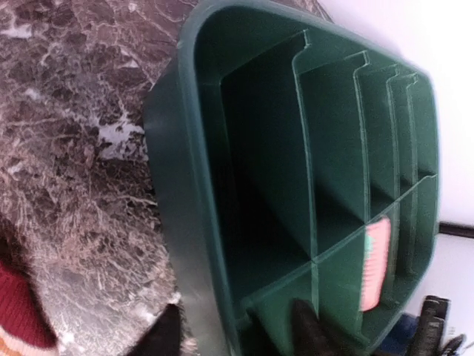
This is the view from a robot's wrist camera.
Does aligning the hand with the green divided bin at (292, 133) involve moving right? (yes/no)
yes
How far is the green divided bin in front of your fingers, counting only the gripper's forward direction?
about 2.6 in
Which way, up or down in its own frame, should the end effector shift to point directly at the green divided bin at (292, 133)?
up
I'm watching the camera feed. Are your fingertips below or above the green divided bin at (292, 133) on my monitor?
below
